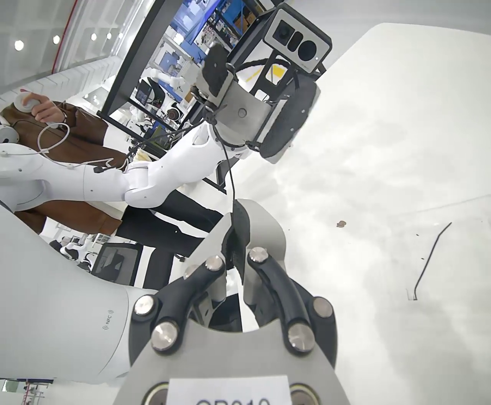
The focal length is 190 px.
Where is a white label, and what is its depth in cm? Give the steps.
Position in the image: (254, 390)
Opposite edges: (168, 390), (289, 390)
Size in the image = 289 - 168 = 121 px
True size ~ 3.2 cm
Distance = focal length * true size / size in the image = 190 * 3.2 / 121 = 5.0 cm
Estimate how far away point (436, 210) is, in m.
0.20
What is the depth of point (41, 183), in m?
0.40
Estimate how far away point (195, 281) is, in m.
0.08
